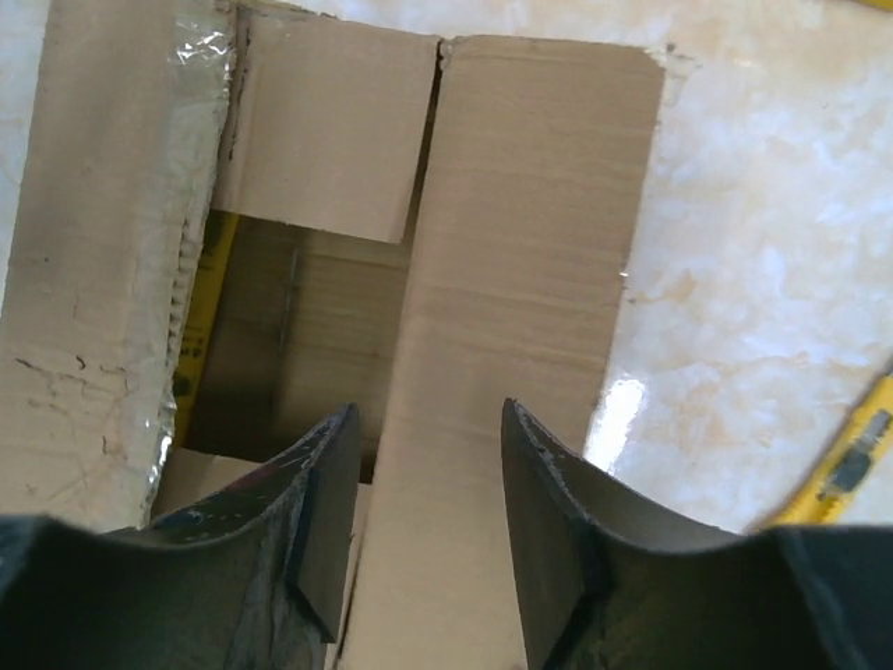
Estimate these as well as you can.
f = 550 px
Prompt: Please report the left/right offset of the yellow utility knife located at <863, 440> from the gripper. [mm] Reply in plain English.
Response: The horizontal offset in the image from the tool tip to the yellow utility knife located at <863, 440> is 233 mm to the right.

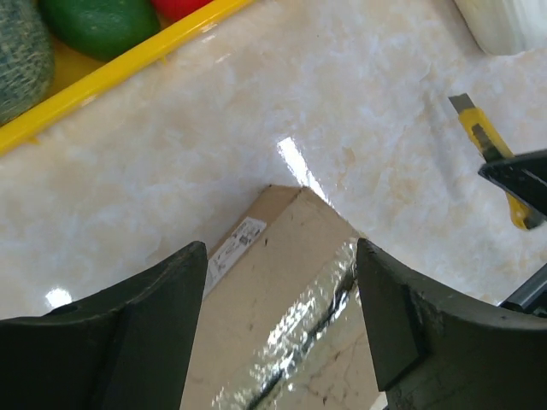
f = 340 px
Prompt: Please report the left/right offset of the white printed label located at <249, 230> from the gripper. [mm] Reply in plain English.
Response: The horizontal offset in the image from the tool tip to the white printed label located at <249, 230> is 24 mm to the left.

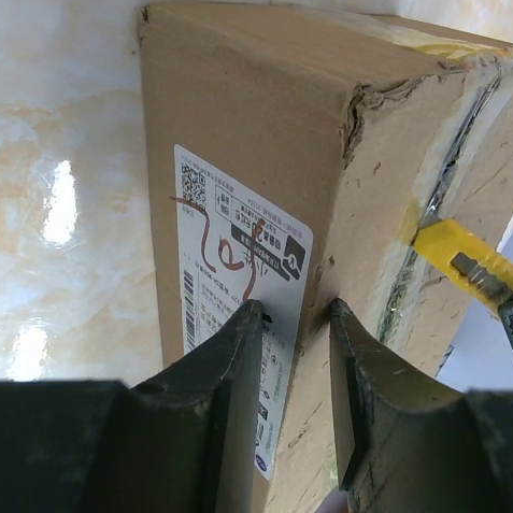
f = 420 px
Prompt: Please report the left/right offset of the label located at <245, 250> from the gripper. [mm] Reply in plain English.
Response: The horizontal offset in the image from the tool tip to the label located at <245, 250> is 17 mm to the left.

